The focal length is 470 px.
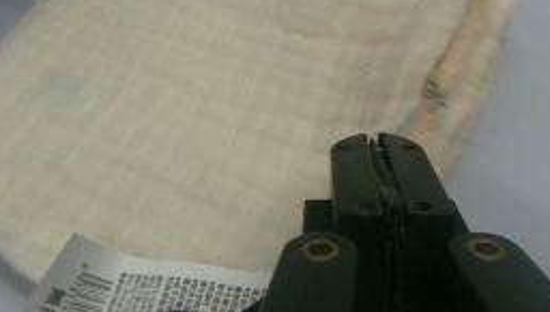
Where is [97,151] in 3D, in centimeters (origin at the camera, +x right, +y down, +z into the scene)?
(-5.7, -0.2, 16.0)

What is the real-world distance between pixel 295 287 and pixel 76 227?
9.6cm

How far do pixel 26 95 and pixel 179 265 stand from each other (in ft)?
0.327

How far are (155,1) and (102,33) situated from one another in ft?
0.081

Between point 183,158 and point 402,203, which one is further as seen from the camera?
point 183,158

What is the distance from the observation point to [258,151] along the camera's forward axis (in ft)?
0.472

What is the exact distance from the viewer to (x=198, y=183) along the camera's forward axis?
0.142 metres

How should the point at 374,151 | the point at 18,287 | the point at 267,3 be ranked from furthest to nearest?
the point at 267,3 → the point at 18,287 → the point at 374,151

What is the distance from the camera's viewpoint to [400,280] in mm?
77

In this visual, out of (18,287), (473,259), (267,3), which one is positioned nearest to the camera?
(473,259)

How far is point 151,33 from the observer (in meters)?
0.185

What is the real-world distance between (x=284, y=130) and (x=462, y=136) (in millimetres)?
55

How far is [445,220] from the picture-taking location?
0.075 m

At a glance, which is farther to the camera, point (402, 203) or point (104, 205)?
point (104, 205)

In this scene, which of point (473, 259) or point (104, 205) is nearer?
point (473, 259)

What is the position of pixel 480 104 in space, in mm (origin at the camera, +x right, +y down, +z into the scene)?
(68, -17, 147)

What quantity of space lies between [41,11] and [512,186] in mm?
190

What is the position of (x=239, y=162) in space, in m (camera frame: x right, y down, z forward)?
(-0.010, 0.002, 0.143)

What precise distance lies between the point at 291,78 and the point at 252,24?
0.106 ft

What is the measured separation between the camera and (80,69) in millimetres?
180

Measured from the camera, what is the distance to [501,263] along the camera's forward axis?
65 millimetres

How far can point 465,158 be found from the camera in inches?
5.51

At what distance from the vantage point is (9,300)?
13.9cm
